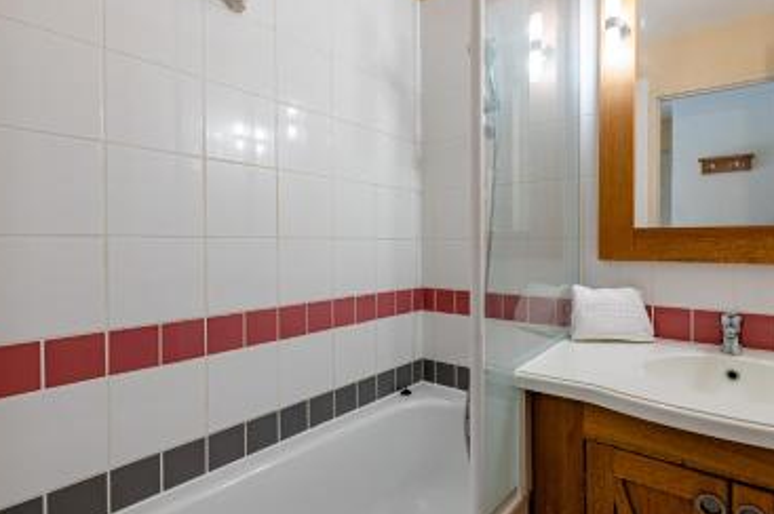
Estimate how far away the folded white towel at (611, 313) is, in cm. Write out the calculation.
Opposite edges: (570, 320), (652, 323)
Actual span ≈ 23.6 cm
Apparent span = √((652 − 570)² + (323 − 320)²) = 82 px
Focal length ≈ 430 px
Depth = focal length × actual span ÷ apparent span = 430 × 23.6 ÷ 82 = 123.8 cm
